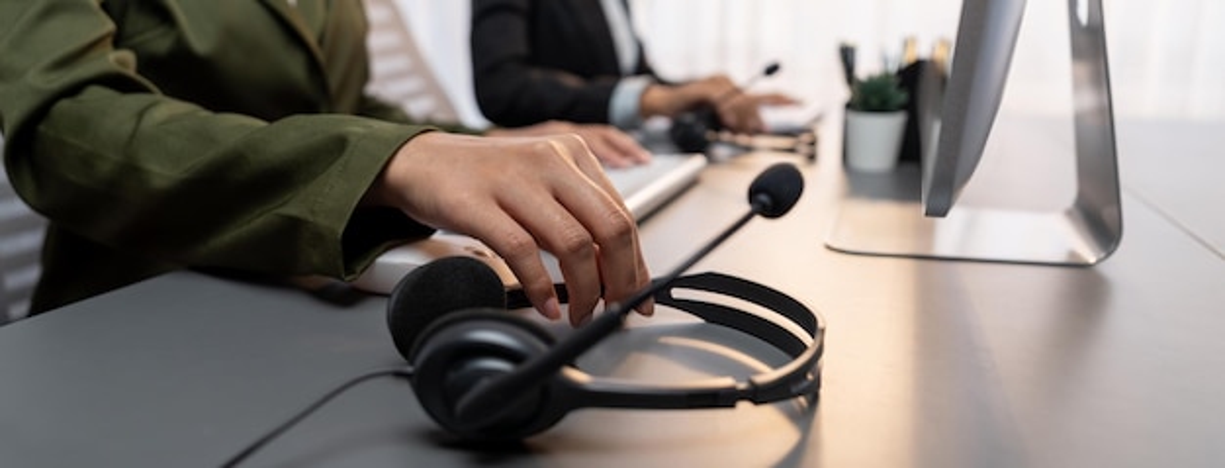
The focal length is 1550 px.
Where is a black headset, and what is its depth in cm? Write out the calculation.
Position in the image: (501, 343)
Edges: (396, 347), (818, 355)
Apparent size = √((818 − 396)² + (355 − 347)²) = 422 px
Real size ≈ 16.6 cm
Depth = focal length × real size ÷ apparent size = 1550 × 16.6 ÷ 422 = 61.0 cm
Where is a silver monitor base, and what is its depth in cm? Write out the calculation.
Position in the image: (959, 230)
Edges: (838, 214), (1116, 245)
Apparent size = √((1116 − 838)² + (245 − 214)²) = 280 px
Real size ≈ 18.0 cm
Depth = focal length × real size ÷ apparent size = 1550 × 18.0 ÷ 280 = 99.6 cm
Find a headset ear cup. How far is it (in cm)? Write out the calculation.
Position in the image: (476, 363)
Edges: (423, 333), (556, 420)
Apparent size = √((556 − 423)² + (420 − 333)²) = 159 px
Real size ≈ 6.2 cm
Depth = focal length × real size ÷ apparent size = 1550 × 6.2 ÷ 159 = 60.4 cm
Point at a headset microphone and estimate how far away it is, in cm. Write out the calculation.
Position in the image: (566, 351)
Edges: (464, 421), (801, 179)
Apparent size = √((801 − 464)² + (421 − 179)²) = 415 px
Real size ≈ 15.7 cm
Depth = focal length × real size ÷ apparent size = 1550 × 15.7 ÷ 415 = 58.6 cm
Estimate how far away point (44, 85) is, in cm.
88.2
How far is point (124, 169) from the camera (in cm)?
86.2
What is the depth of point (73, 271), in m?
1.06
